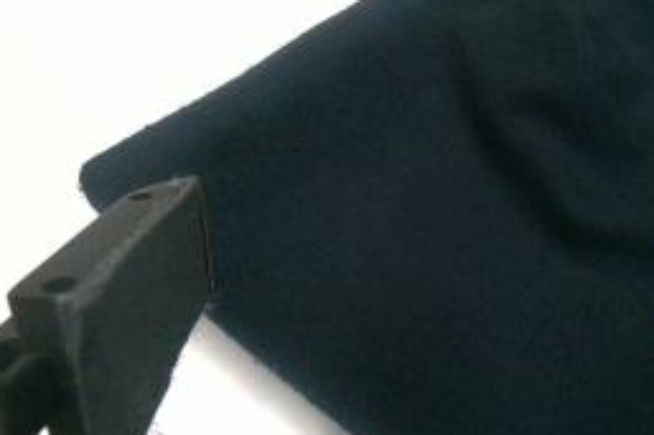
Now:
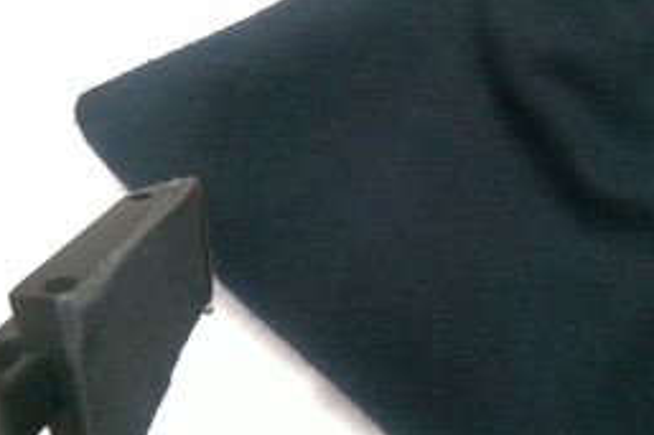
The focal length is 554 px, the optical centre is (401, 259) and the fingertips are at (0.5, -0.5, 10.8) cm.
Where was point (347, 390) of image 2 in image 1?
[350, 428]
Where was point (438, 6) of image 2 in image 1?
[419, 50]
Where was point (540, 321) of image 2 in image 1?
[532, 347]
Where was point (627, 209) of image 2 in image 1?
[609, 237]
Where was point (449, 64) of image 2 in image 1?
[431, 107]
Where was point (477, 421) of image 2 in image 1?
out of view
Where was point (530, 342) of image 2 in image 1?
[523, 368]
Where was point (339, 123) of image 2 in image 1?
[329, 173]
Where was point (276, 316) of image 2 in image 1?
[278, 361]
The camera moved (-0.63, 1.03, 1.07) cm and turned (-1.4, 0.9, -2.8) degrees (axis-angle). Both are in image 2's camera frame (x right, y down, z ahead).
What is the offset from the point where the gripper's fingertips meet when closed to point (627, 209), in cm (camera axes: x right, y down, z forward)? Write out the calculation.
In image 1: (609, 237)
Lens distortion: small
With the camera's turn undone = (609, 237) rotated by (1.4, -0.9, 2.8) degrees = (600, 234)
Parallax in x = 600 - 627 = -27 px
Pixels from centre = 600 - 401 = 199 px
Depth = (focal length * move right - pixels from centre * move ahead) / parallax = (554 * (-0.63) - 199 * 1.07) / (-27) = (-349.02 - 212.93) / (-27) = -561.95 / (-27) = 20.8 cm
Right of the camera = (x - centre x) * depth / focal length = (627 - 401) * 20.8 / 554 = 8.5 cm
Down from the camera = (y - centre y) * depth / focal length = (209 - 259) * 20.8 / 554 = -1.9 cm
Offset = (right, down, depth) - fingertips = (8.5, -1.9, 20.8) - (0.5, -0.5, 10.8) = (8.0, -1.4, 10.0) cm
Between the fingers? no
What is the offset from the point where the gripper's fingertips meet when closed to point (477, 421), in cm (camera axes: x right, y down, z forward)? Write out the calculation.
In image 1: out of view, so can't triangulate
Depth by eye ≈ 17.2 cm
Right of the camera = (x - centre x) * depth / focal length = (477 - 401) * 17.2 / 554 = 2.4 cm
Down from the camera = (y - centre y) * depth / focal length = (421 - 259) * 17.2 / 554 = 5.0 cm
Offset = (right, down, depth) - fingertips = (2.4, 5.0, 17.2) - (0.5, -0.5, 10.8) = (1.9, 5.5, 6.4) cm
Between the fingers? no
